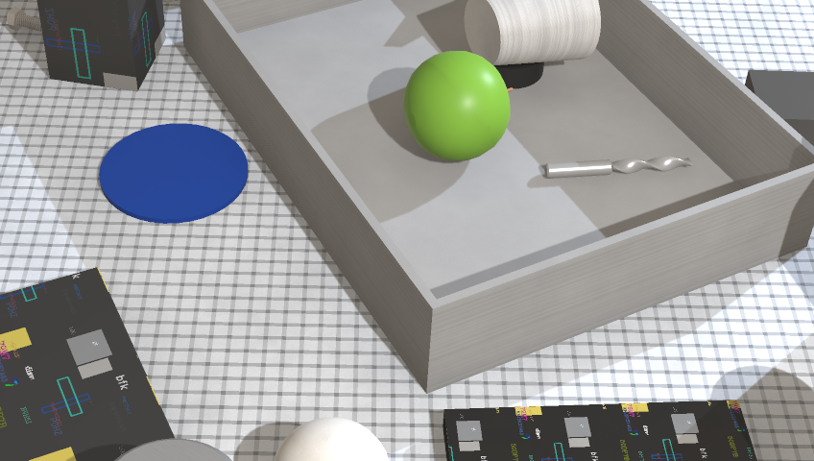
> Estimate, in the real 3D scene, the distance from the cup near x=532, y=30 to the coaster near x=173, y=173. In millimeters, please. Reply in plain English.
The direct distance between the cup near x=532, y=30 and the coaster near x=173, y=173 works out to 279 millimetres.
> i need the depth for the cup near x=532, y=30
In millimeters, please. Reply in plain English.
The range from the camera to the cup near x=532, y=30 is 1033 millimetres.
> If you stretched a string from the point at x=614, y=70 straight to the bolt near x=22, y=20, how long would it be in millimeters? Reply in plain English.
Measured point to point, the point at x=614, y=70 and the bolt near x=22, y=20 are 469 millimetres apart.
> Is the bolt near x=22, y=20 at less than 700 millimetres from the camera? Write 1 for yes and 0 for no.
0
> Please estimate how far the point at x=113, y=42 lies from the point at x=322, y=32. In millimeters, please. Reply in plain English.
The direct distance between the point at x=113, y=42 and the point at x=322, y=32 works out to 175 millimetres.
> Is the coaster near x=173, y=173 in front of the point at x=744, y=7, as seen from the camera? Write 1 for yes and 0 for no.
1
